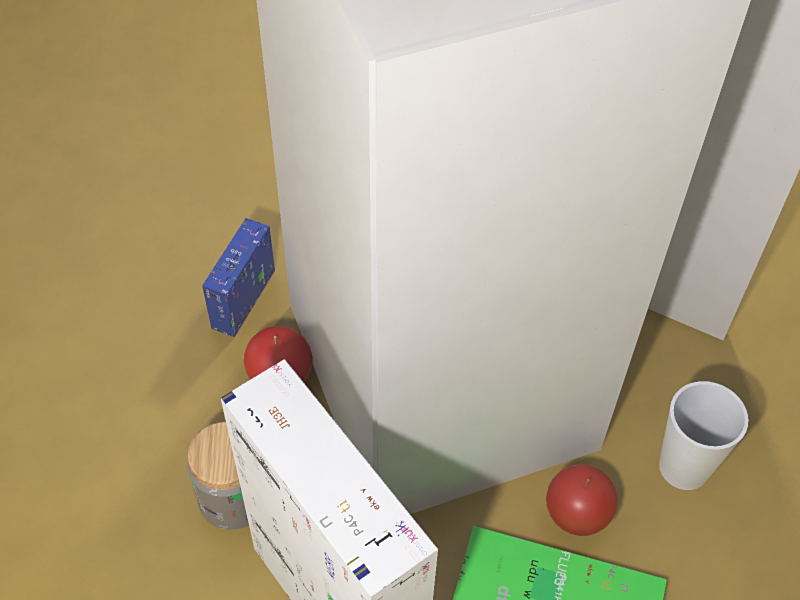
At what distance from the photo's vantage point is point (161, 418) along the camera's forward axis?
1.117 metres

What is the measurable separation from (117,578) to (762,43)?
692 millimetres

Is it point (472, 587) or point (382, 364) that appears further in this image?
point (472, 587)

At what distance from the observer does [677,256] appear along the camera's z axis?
1111mm

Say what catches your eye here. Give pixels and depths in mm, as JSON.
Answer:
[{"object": "cup", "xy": [704, 425], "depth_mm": 1072}]

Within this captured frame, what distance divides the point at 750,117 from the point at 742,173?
0.064 meters

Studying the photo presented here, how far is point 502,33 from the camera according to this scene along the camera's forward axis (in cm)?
60.7

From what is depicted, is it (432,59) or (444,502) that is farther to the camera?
(444,502)

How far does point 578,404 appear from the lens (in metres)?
1.005

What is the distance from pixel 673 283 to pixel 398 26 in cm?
61.2

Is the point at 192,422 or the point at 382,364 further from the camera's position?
the point at 192,422

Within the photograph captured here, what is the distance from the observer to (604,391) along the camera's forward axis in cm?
100.3

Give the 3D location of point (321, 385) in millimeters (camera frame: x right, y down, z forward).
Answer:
(-76, 82, 1135)

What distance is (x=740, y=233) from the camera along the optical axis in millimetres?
1047

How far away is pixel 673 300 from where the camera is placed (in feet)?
3.815

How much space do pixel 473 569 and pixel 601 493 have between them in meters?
0.129

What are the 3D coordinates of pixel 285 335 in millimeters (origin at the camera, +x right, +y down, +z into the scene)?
(-107, 33, 1102)

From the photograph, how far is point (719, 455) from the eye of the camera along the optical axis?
3.310ft
